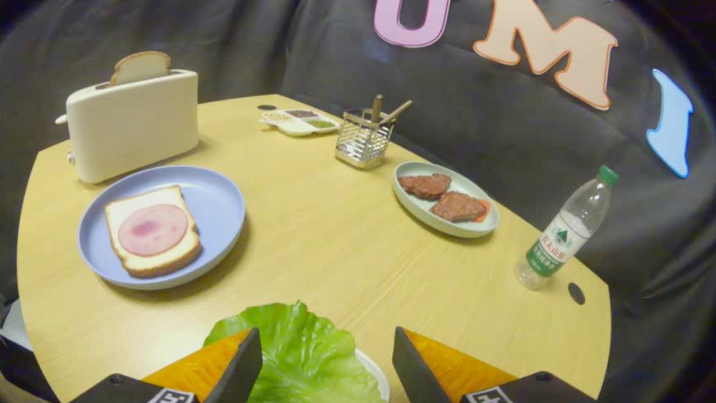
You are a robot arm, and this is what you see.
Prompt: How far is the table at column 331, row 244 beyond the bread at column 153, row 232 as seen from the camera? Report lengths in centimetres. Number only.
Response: 10.6

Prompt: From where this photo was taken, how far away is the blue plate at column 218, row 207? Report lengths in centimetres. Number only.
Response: 31.1

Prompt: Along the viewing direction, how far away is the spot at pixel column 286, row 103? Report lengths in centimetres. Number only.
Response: 78.7

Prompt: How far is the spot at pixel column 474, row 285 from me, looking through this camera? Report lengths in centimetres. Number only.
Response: 33.3

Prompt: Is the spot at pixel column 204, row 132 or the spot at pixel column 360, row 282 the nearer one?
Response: spot at pixel column 360, row 282

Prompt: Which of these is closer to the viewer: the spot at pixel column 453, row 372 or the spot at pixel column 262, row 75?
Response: spot at pixel column 453, row 372

